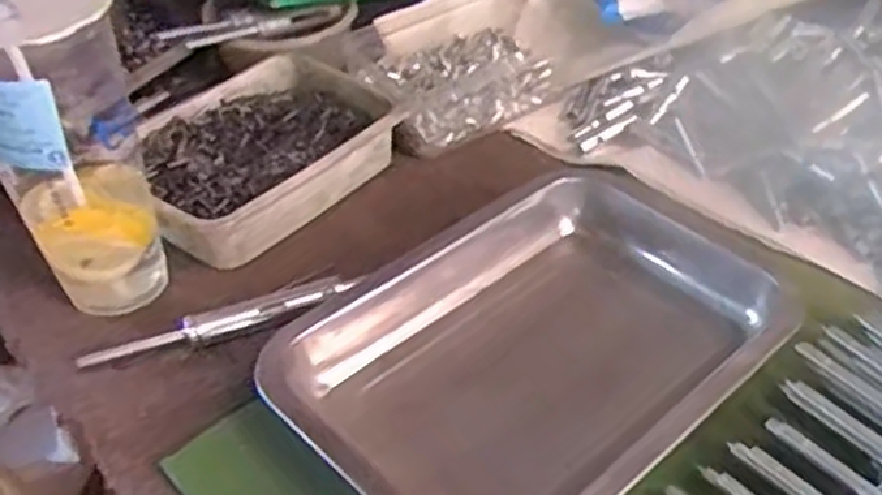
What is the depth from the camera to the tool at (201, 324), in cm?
50.0
